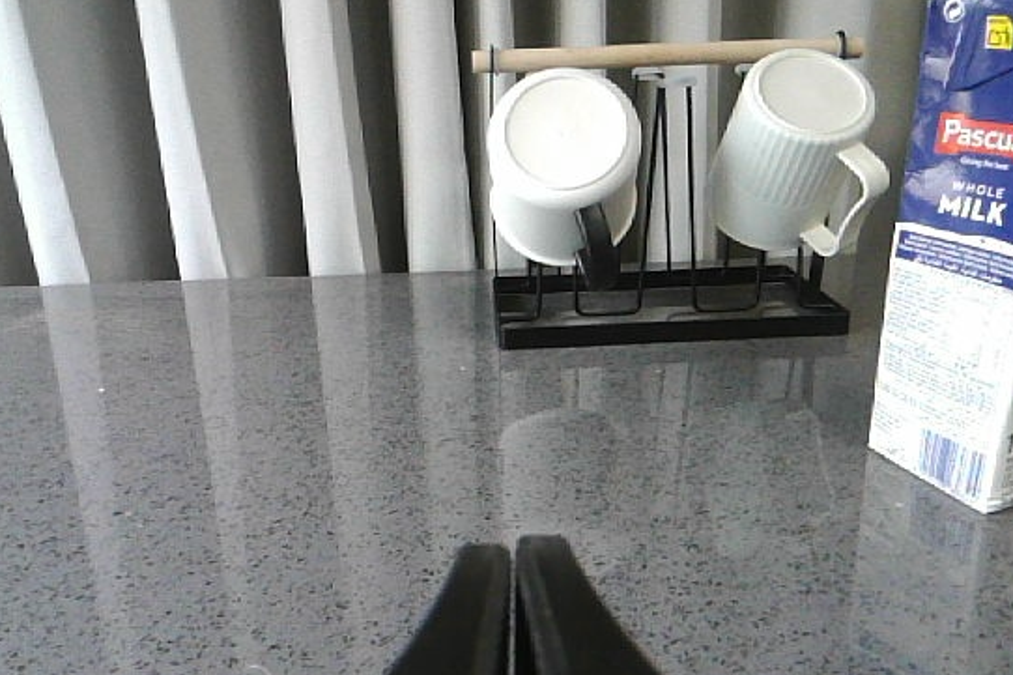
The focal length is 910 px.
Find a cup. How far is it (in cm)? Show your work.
Location: (789, 150)
Edges: (771, 250), (843, 61)
Size in the image = sqrt((843 - 771)^2 + (250 - 61)^2) = 202 px
Actual size: about 11.6 cm
Distance = focal length * actual size / size in the image = 910 * 11.6 / 202 = 52.3 cm
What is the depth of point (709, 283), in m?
0.684
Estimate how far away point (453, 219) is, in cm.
75.4
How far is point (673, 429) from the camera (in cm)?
46.1
